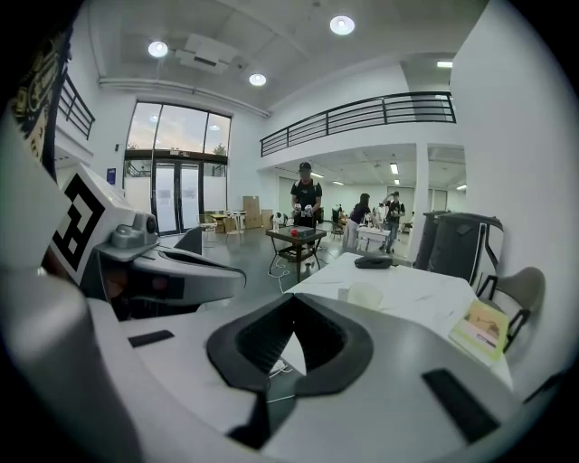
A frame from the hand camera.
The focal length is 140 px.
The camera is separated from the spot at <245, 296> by 1.43 m.
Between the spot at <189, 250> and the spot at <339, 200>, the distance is 6.50 m.
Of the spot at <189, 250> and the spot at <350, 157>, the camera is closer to the spot at <189, 250>.
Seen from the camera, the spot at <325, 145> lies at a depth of 3.24 m.
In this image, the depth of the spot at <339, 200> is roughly 6.48 m.
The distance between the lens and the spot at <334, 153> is 3.26 m.
